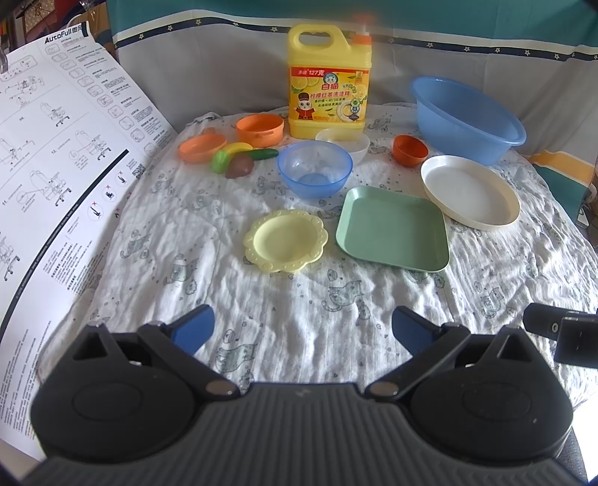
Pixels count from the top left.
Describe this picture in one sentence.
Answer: A black gripper with blue-tipped fingers faces a patterned white cloth holding bowls, plates, a tray, toy-like produce and a yellow jug, with a printed instruction sheet on the left.
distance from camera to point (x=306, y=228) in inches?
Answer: 13.2
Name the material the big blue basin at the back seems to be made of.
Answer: Plastic
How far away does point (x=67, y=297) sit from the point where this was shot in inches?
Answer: 11.3
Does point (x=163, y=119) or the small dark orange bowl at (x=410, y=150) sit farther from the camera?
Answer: point (x=163, y=119)
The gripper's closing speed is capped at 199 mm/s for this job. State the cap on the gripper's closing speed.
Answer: 199 mm/s
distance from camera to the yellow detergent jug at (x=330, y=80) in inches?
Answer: 16.8
